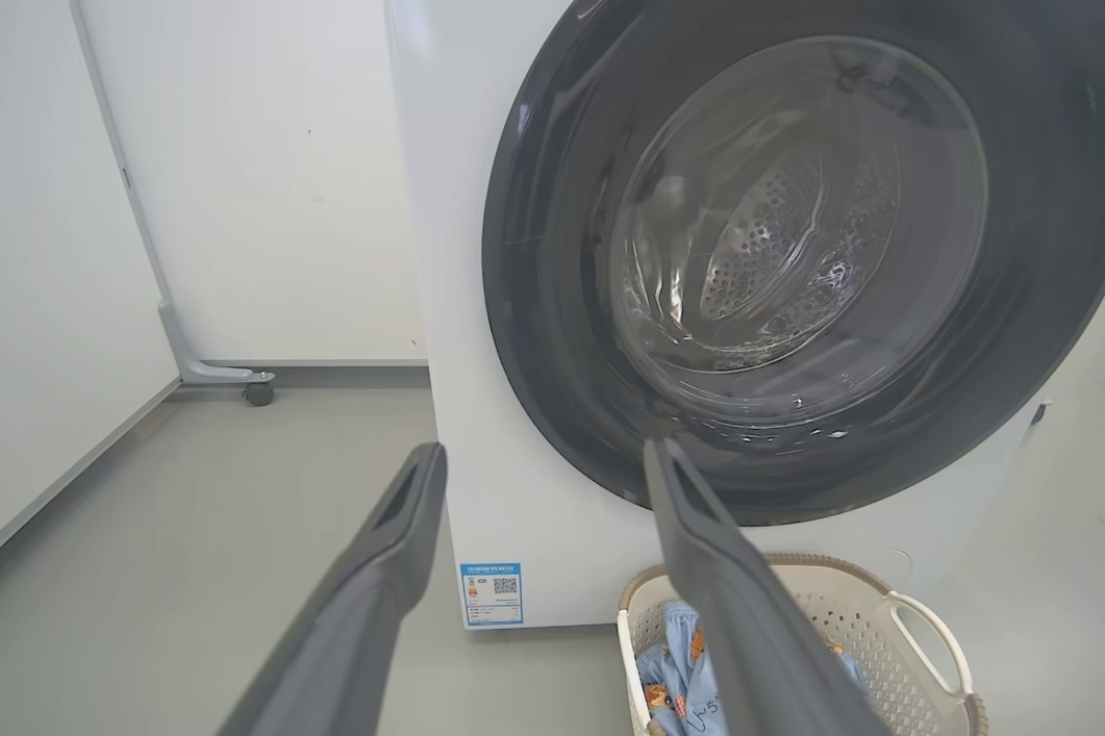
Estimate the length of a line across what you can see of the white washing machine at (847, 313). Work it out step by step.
Actual size ≈ 52.7 cm
Endpoints: (424, 313), (1090, 313)
Apparent size = 1090 - 424 = 666 px
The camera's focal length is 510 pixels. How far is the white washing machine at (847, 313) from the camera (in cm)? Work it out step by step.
Depth = focal length * actual size / apparent size = 510 * 52.7 / 666 = 40.4 cm
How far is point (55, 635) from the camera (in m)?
0.539
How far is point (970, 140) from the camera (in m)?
0.361
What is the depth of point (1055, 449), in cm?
102.8
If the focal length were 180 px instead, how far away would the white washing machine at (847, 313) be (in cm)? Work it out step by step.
Depth = focal length * actual size / apparent size = 180 * 52.7 / 666 = 14.2 cm
